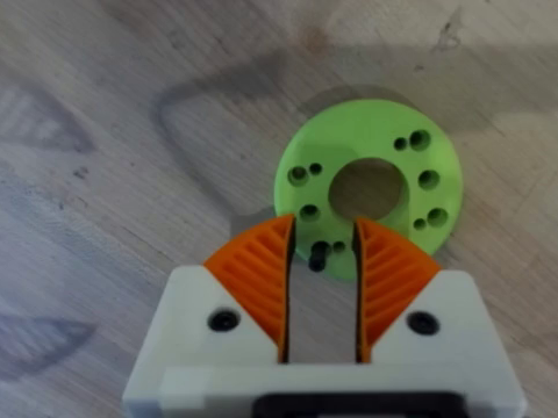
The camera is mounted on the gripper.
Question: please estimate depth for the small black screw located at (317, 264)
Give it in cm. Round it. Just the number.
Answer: 19

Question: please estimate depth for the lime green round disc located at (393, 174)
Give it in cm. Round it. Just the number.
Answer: 21

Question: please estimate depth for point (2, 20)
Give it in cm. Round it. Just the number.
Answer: 20

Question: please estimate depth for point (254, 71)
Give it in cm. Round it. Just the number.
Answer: 20

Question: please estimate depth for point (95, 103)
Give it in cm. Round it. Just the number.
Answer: 21

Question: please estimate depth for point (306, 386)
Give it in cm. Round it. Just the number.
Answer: 11

